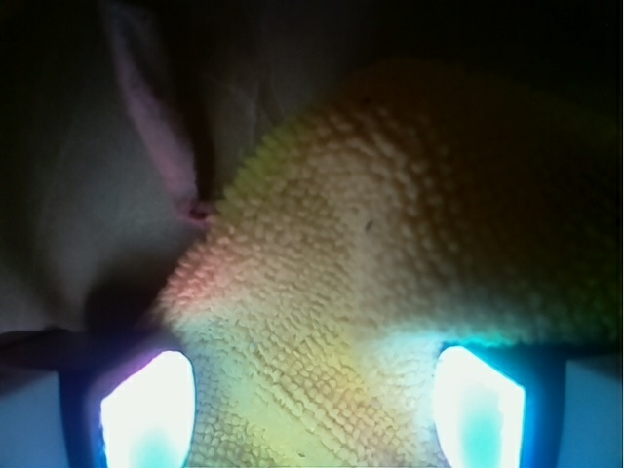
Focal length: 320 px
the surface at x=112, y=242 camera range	58 mm
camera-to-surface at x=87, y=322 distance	62 mm
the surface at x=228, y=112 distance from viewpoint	50 mm
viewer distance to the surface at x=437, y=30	45 mm
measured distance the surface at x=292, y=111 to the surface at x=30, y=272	60 mm
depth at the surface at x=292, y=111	50 mm
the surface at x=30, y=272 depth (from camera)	61 mm
